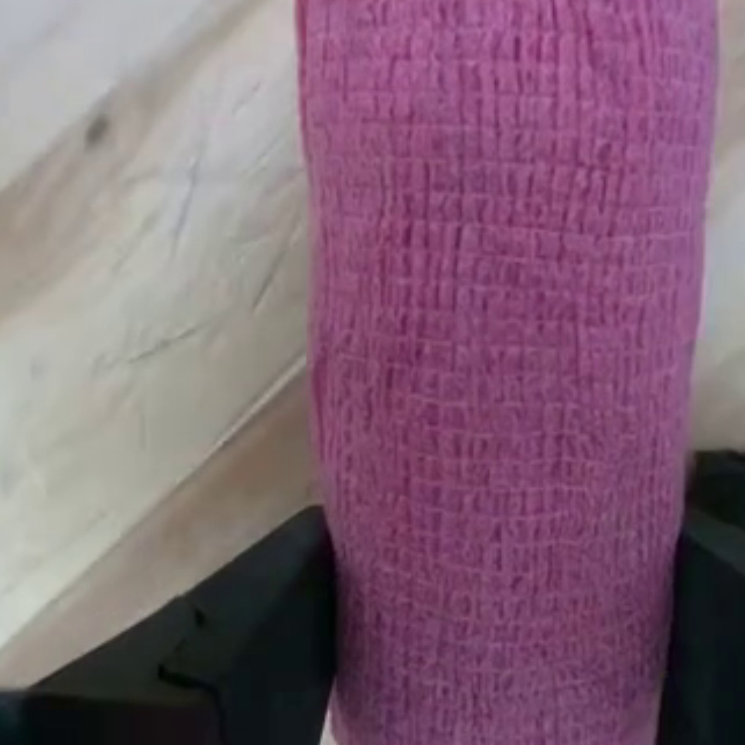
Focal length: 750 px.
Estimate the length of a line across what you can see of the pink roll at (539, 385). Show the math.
Real size: about 4.2 cm
Edge pixels: (312, 385), (688, 385)
Apparent size = 688 - 312 = 376 px
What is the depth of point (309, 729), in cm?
8.6
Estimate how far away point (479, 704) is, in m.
0.087
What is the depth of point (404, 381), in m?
0.079
